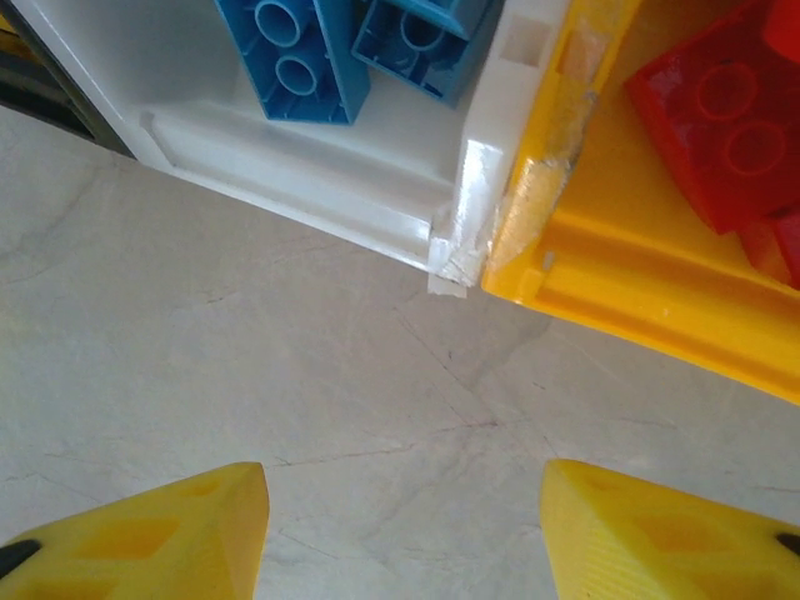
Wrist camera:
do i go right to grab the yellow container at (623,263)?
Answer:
yes
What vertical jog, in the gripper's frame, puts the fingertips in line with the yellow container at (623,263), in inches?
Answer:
Go 1.1 in up.
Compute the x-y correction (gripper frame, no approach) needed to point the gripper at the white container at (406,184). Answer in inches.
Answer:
Move the gripper 0.1 in to the right and 1.7 in up.
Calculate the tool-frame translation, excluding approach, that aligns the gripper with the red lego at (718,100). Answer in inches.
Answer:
The alignment correction needed for the red lego at (718,100) in the tool frame is 3.1 in to the right and 2.5 in up.
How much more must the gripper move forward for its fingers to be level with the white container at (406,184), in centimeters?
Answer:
Still 6.6 cm.
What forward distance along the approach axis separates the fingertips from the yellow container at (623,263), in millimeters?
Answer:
46 mm more.
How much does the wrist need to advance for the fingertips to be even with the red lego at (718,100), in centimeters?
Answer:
6.3 cm.
